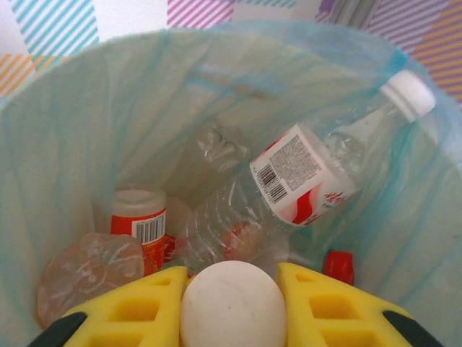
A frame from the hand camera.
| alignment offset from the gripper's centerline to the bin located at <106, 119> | Left: 8.3 centimetres / up: 2.2 centimetres. |
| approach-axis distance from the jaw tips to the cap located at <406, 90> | 11.0 centimetres. |
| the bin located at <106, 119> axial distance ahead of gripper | 11.7 centimetres. |
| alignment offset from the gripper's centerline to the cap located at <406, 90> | Right: 10.8 centimetres / up: 4.2 centimetres. |
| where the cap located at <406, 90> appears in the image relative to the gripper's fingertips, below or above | Above. |
